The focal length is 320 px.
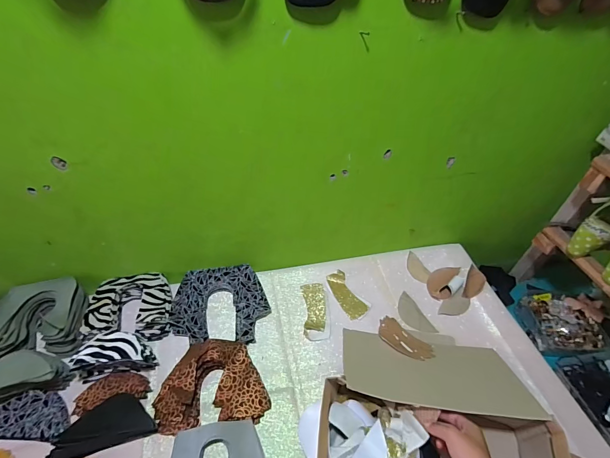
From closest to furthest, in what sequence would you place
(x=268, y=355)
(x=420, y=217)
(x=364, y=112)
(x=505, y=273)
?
(x=364, y=112)
(x=268, y=355)
(x=420, y=217)
(x=505, y=273)

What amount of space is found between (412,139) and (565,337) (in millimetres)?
641

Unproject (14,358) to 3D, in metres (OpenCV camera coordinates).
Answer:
(-0.483, 0.216, 0.530)

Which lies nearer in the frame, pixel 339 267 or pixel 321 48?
pixel 321 48

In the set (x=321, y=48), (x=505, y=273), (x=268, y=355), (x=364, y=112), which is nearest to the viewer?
(x=321, y=48)

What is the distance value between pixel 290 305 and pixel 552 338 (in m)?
0.657

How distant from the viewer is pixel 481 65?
21.58 inches

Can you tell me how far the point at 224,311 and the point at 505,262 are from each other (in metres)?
0.843

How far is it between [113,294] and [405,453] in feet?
2.070

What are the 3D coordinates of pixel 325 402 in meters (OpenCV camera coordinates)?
(0.031, 0.268, 0.492)

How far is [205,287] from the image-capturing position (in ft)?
2.353

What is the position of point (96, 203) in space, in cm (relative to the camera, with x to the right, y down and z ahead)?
(-37.8, -4.6, 57.6)

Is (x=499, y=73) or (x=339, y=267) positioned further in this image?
(x=339, y=267)

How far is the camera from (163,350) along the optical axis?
0.642m

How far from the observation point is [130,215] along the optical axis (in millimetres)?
613

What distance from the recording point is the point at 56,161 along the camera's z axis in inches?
19.70

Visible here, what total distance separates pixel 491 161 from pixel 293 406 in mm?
656

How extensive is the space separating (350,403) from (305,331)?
173mm

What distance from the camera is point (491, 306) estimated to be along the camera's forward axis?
28.49 inches

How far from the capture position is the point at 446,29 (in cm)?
48.5

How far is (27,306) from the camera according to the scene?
0.640m

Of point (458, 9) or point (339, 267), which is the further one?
point (339, 267)

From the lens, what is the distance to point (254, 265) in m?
0.780
